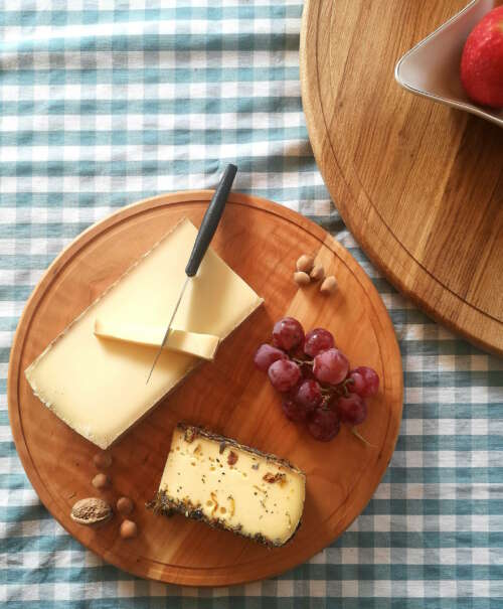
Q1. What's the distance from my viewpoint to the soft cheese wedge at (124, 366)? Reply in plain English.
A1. The camera sees the soft cheese wedge at (124, 366) at a depth of 73.2 centimetres.

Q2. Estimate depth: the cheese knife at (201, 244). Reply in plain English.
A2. The scene depth at the cheese knife at (201, 244) is 72.8 centimetres.

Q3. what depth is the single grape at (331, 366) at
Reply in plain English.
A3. Looking through the camera, the single grape at (331, 366) is about 70.3 centimetres away.

